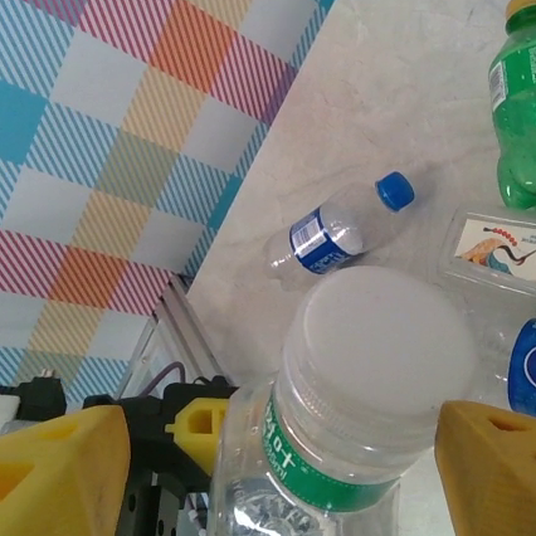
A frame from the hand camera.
If an ultrasonic sensor beside the lens pinged both, which echo would return first: the blue-capped bottle at [361, 217] or the white-capped bottle at [322, 437]?
(A) the white-capped bottle
(B) the blue-capped bottle
(A) the white-capped bottle
Suppose a fan blew on the blue-capped bottle at [361, 217] from the side that faces the centre of the picture. Which way would it get pushed, right or left?
(A) left
(B) right
(B) right
